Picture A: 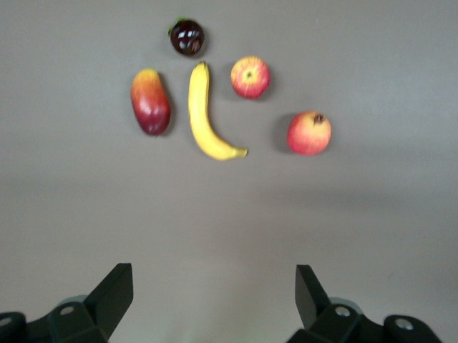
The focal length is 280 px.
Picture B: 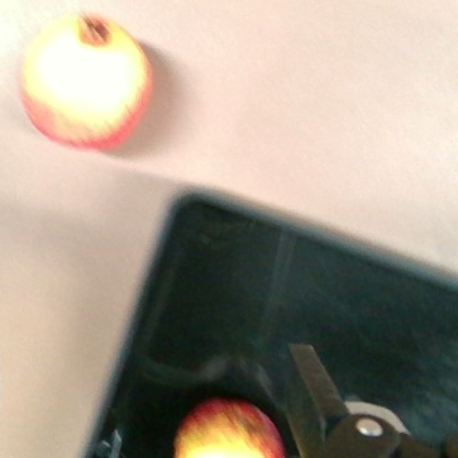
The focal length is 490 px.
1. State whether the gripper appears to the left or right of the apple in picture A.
left
